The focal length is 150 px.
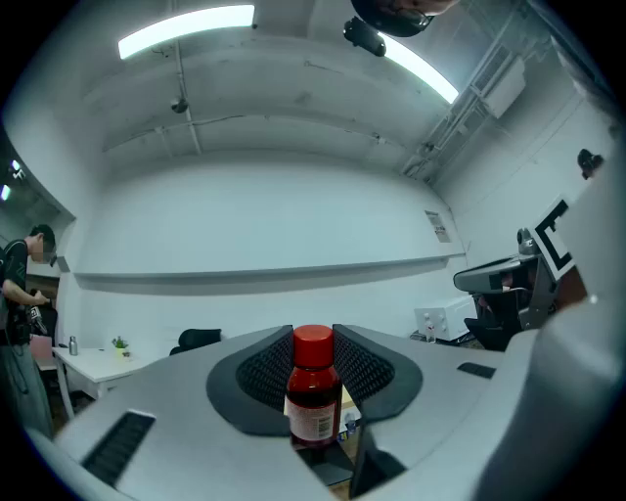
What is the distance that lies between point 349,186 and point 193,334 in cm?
212.2

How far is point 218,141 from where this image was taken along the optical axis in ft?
4.680

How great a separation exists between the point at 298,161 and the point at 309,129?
0.439 metres

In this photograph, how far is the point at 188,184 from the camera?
1244 mm

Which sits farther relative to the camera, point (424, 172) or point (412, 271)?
point (424, 172)

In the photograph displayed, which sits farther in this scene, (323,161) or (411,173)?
(411,173)

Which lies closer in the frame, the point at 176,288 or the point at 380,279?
the point at 176,288

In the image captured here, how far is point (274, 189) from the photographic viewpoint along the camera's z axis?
4.677ft

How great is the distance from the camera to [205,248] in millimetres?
1031

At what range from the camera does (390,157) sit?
195.7cm

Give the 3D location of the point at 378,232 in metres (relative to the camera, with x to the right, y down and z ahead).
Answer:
(0.687, -0.212, 1.477)

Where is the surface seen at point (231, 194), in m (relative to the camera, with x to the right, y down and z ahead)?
(-0.805, -0.575, 1.296)

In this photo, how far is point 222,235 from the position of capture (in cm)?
110.8

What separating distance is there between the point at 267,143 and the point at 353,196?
1.307 m

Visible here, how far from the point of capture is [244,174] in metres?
1.435

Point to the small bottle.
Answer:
(313,396)

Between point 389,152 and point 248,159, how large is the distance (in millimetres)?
2040

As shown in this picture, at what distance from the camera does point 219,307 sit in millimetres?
1026
